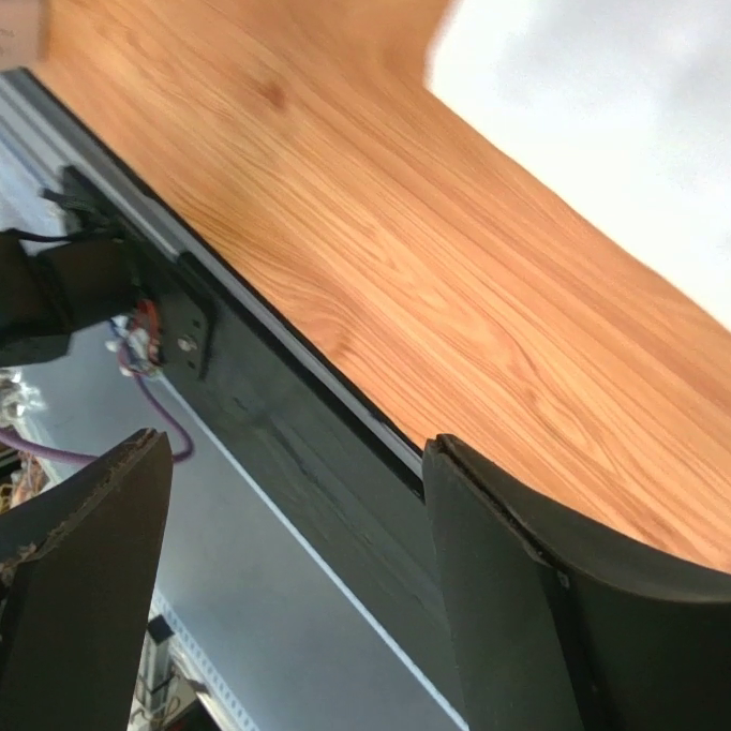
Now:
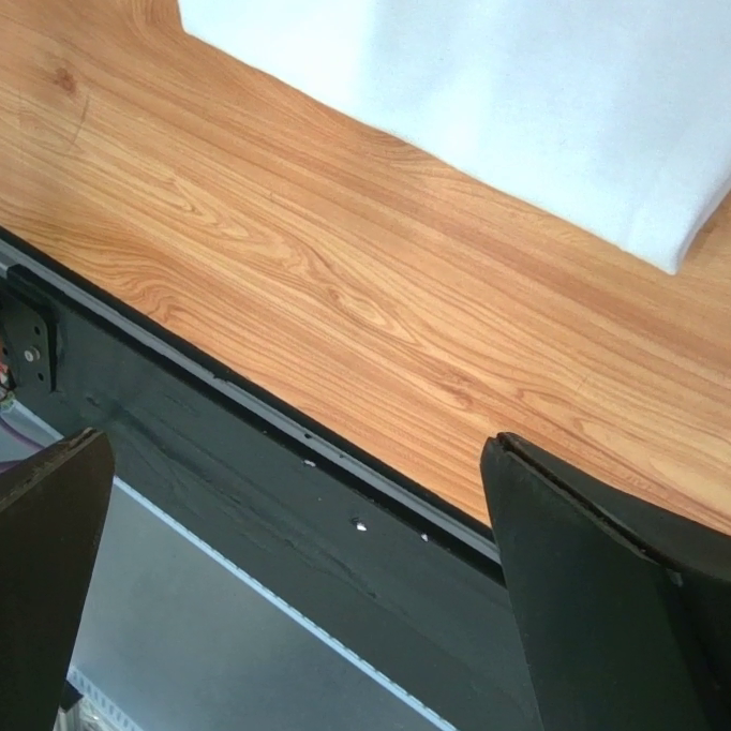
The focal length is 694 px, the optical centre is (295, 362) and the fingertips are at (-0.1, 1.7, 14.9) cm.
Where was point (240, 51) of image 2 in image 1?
[494, 137]
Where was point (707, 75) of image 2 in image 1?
out of view
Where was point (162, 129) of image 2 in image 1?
[375, 175]
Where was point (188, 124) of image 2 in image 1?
[405, 179]
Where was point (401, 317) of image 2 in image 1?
[606, 444]
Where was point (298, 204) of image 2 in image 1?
[514, 296]
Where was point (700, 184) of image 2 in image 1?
out of view
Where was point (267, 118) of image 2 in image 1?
[502, 201]
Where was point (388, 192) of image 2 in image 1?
[632, 321]
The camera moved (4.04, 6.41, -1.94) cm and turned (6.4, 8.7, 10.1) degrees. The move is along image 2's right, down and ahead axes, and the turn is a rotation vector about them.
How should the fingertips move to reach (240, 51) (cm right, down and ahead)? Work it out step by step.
Match in image 1: (494, 137)
Lens distortion: small
With the camera's turn undone = (494, 137) rotated by (-6.4, -8.7, -10.1) degrees = (347, 204)
Disparity in y = 204 - 51 = 153 px
Pixels from centre = 204 - 362 = -158 px
Depth = (focal length * move down - pixels from centre * move ahead) / disparity = (694 * 6.41 - (-158) * (-1.94)) / 153 = (4448.54 - 306.52) / 153 = 4142.02 / 153 = 27.1 cm
Right of the camera = (x - centre x) * depth / focal length = (240 - 295) * 27.1 / 694 = -2.1 cm
Down from the camera = (y - centre y) * depth / focal length = (51 - 362) * 27.1 / 694 = -12.1 cm
From the fingertips = (right, down, depth) - fingertips = (-2.1, -12.1, 27.1) - (-0.1, 1.7, 14.9) = (-2.0, -13.8, 12.2) cm
If I closed now, would that point be between the fingertips? no
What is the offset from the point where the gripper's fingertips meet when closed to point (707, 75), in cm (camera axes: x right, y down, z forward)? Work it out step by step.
Match in image 1: out of view, so can't triangulate
Depth by eye: about 18.5 cm
Right of the camera: about 11.2 cm
Down from the camera: about -7.7 cm
From the fingertips = (right, down, depth) - fingertips = (11.2, -7.7, 18.5) - (-0.1, 1.7, 14.9) = (11.3, -9.4, 3.6) cm
If I closed now, would that point be between the fingertips? no
